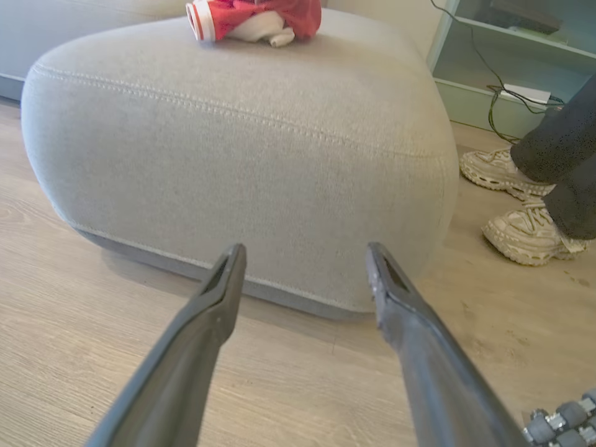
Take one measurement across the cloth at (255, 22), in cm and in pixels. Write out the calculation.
Actual span: about 17.2 cm
Endpoints: (190, 22), (320, 22)
Span in the image = 320 - 190 = 130 px
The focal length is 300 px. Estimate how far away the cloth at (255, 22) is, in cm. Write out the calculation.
Distance from the camera = focal length * actual span / span in the image = 300 * 17.2 / 130 = 39.7 cm
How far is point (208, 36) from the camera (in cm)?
36.2
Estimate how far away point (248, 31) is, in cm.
37.9
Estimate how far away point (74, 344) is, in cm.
42.9
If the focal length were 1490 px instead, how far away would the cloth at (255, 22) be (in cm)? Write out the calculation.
Distance from the camera = focal length * actual span / span in the image = 1490 * 17.2 / 130 = 197.1 cm
